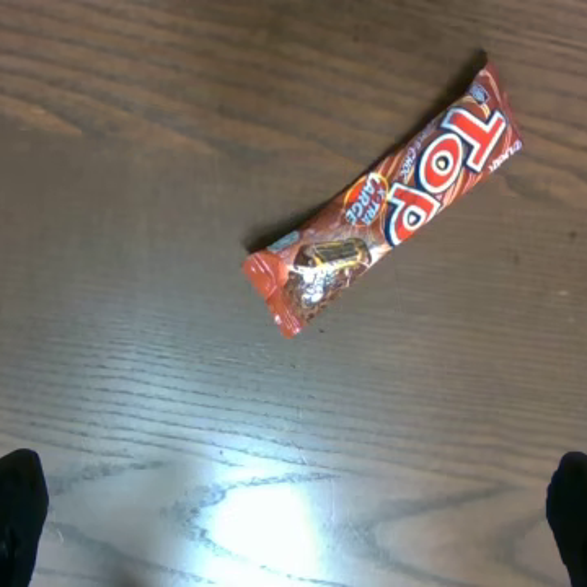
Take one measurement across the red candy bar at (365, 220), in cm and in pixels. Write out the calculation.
Actual size ≈ 16.8 cm
Opposite edges: (267, 300), (508, 106)
Size in the image = √((508 − 267)² + (300 − 106)²) = 309 px
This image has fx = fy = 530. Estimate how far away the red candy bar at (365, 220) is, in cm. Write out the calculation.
Distance from the camera = focal length × actual size ÷ size in the image = 530 × 16.8 ÷ 309 = 28.8 cm
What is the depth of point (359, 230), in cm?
28.6
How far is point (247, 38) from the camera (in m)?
0.29
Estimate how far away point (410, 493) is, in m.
0.33
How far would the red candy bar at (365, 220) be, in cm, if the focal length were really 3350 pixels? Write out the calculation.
Distance from the camera = focal length × actual size ÷ size in the image = 3350 × 16.8 ÷ 309 = 182.1 cm
